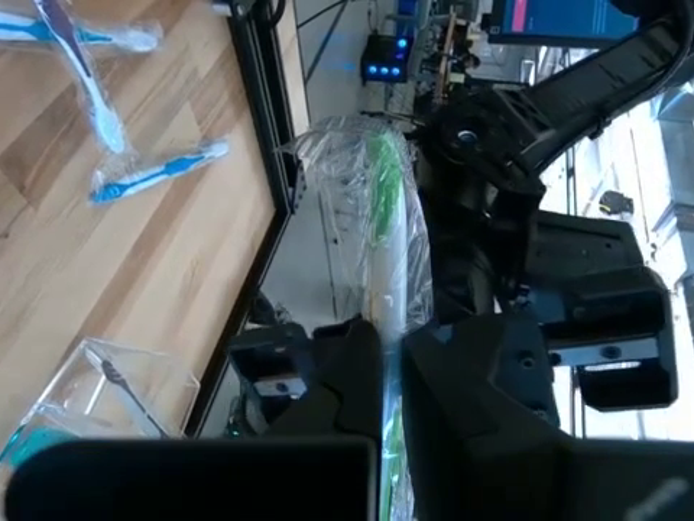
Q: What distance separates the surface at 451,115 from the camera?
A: 29.2 cm
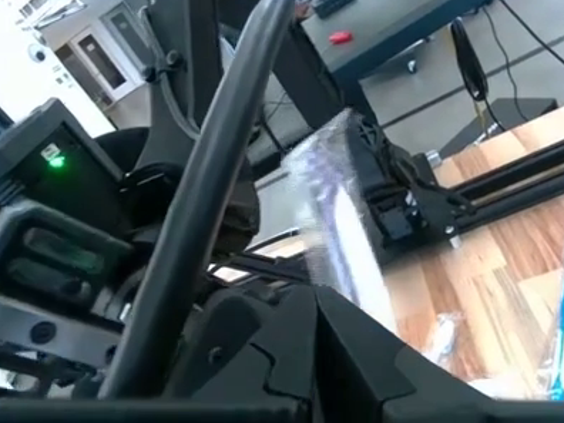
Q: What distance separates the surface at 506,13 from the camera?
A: 329.2 cm
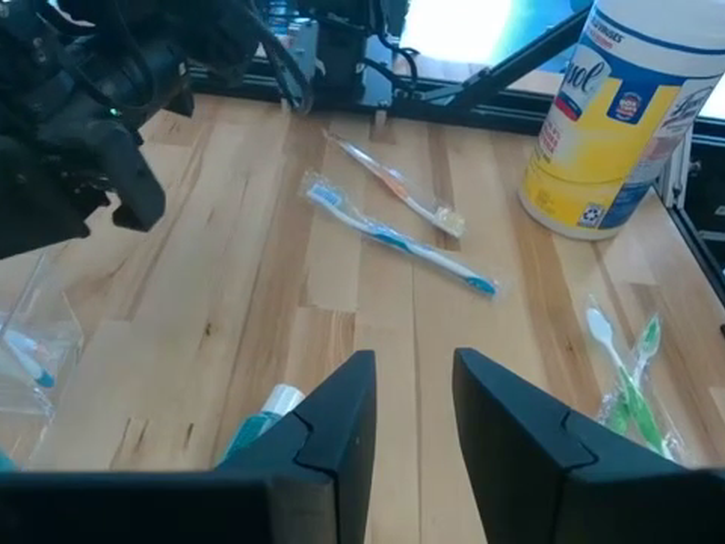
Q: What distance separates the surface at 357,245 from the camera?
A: 41.9 cm
